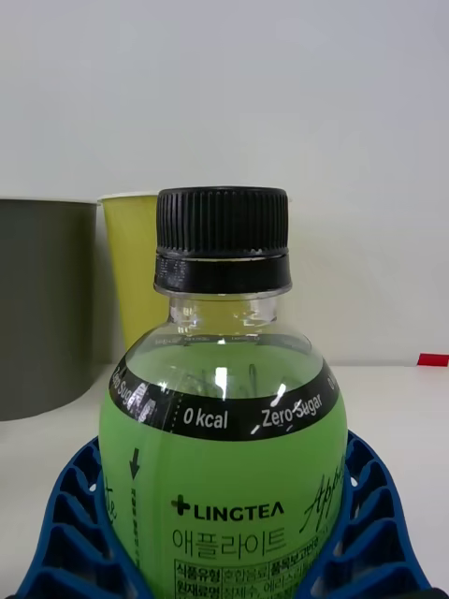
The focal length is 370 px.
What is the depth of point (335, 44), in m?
0.436
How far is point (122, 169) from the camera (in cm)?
46.9
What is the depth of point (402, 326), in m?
0.525
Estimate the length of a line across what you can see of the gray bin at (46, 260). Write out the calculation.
True size ≈ 22.4 cm
Edge pixels: (48, 200), (48, 409)
Apparent size = 409 − 200 = 209 px
